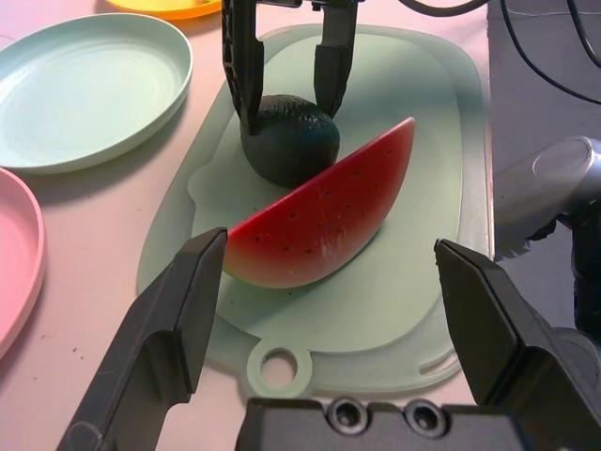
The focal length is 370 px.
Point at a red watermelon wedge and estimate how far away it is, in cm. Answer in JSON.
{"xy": [291, 244], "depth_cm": 18.1}
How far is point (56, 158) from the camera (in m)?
0.289
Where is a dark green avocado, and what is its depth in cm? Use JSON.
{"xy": [295, 143], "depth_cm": 22.9}
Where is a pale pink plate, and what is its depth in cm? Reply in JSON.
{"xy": [22, 223], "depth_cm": 25.5}
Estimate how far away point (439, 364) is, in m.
0.188
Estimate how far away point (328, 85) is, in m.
0.259
